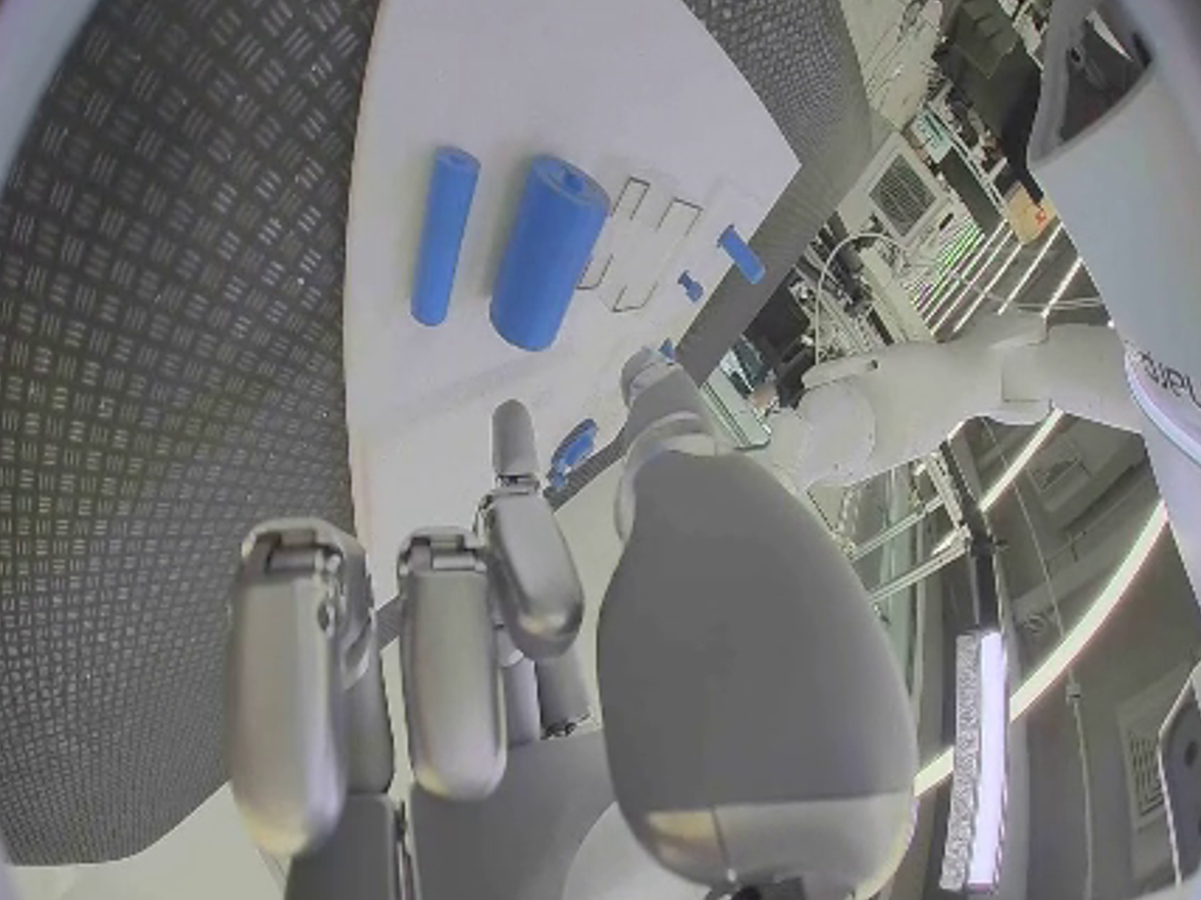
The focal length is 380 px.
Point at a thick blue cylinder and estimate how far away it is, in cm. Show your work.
Position in the image: (549, 248)
Endpoints: (509, 340), (577, 170)
Size in the image = sqrt((577 - 509)^2 + (340 - 170)^2) = 183 px
True size ≈ 6.2 cm
Distance = focal length * true size / size in the image = 380 * 6.2 / 183 = 12.9 cm
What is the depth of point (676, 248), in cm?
25.4
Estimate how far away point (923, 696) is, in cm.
182.6
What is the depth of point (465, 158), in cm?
9.1
